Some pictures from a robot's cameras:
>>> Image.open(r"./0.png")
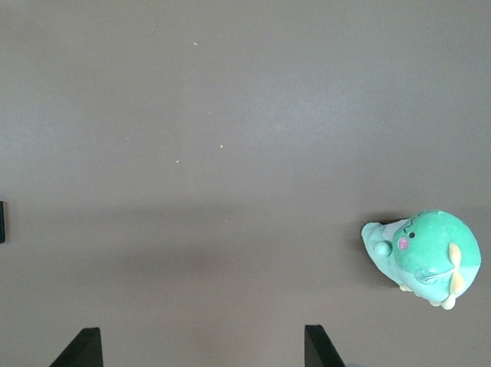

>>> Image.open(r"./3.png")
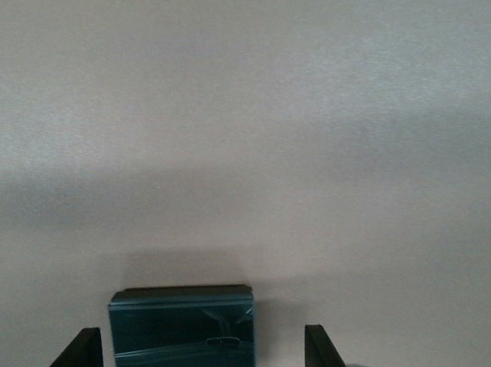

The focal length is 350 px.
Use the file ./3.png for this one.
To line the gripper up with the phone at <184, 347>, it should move 0.8cm to the left and 0.4cm down.
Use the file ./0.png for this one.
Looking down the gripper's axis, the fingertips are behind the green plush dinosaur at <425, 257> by 27.7cm.
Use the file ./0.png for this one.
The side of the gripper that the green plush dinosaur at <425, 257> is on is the right.
